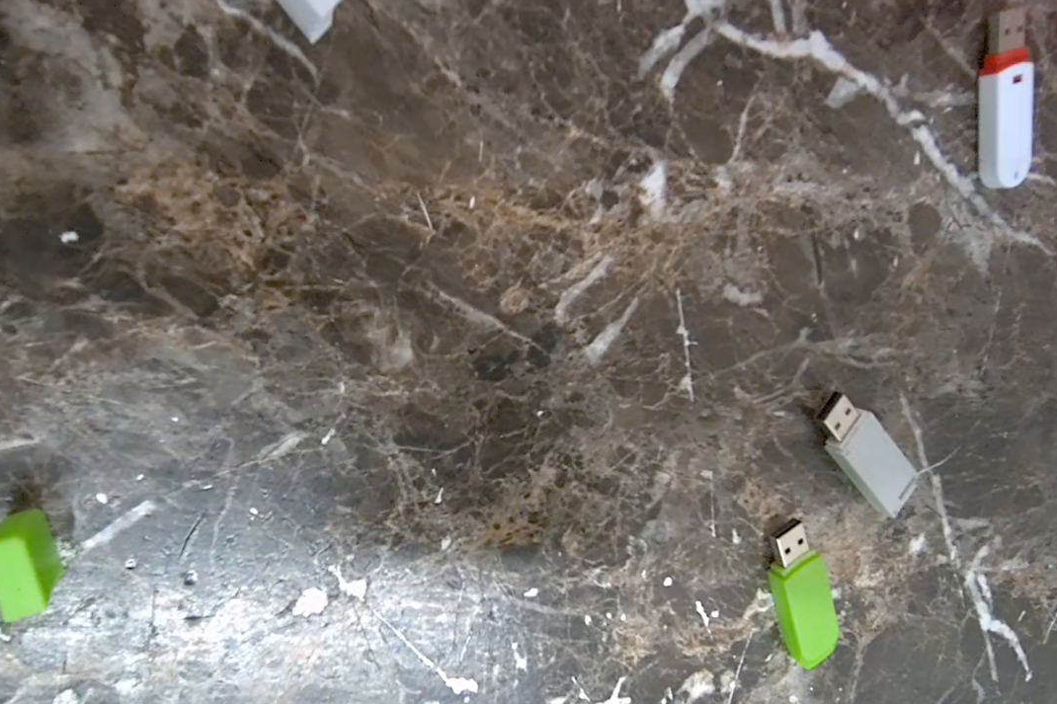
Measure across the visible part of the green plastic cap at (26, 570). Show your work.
Physical size ≈ 2.0 cm
Endpoints: (9, 516), (39, 612)
Apparent size = √((39 - 9)² + (612 - 516)²) = 101 px
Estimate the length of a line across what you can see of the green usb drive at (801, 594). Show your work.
Physical size ≈ 5.5 cm
Endpoints: (787, 523), (816, 666)
Apparent size = √((816 - 787)² + (666 - 523)²) = 146 px
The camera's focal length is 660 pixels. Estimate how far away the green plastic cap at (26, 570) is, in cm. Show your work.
Distance = focal length · physical size / apparent size = 660 · 2.0 / 101 = 13.1 cm
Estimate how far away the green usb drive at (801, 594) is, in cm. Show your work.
Distance = focal length · physical size / apparent size = 660 · 5.5 / 146 = 24.9 cm
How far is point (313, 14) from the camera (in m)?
0.143
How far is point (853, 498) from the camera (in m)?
0.247
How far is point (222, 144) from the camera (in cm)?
15.5
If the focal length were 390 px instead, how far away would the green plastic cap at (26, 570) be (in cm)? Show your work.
Distance = focal length · physical size / apparent size = 390 · 2.0 / 101 = 7.7 cm
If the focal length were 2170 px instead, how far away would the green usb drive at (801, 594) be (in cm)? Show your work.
Distance = focal length · physical size / apparent size = 2170 · 5.5 / 146 = 81.7 cm
